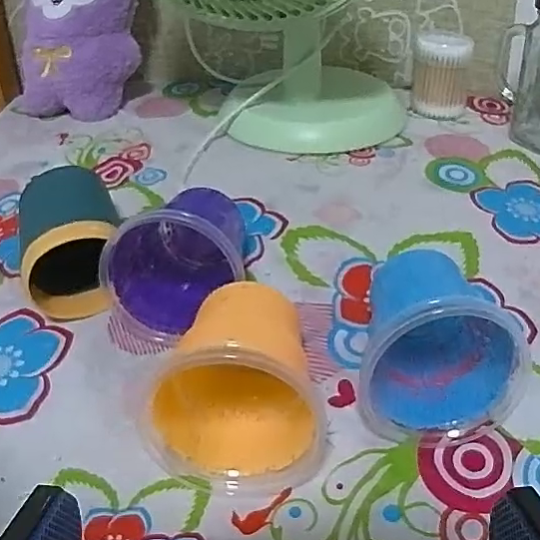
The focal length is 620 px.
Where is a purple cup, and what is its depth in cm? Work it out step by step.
Pixel: (175, 255)
Edges: (117, 310), (235, 203)
Size in pixels = √((235 - 117)² + (310 - 203)²) = 159 px
Actual size ≈ 9.3 cm
Distance from the camera = focal length · actual size / size in pixels = 620 · 9.3 / 159 = 36.3 cm
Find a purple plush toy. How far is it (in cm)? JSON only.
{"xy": [80, 51], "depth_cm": 53.2}
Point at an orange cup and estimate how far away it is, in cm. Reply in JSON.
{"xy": [230, 412], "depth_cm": 29.4}
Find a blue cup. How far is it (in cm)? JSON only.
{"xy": [446, 353], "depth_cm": 31.6}
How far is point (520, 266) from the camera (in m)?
0.384
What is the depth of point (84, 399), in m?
0.311
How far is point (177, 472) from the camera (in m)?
0.278
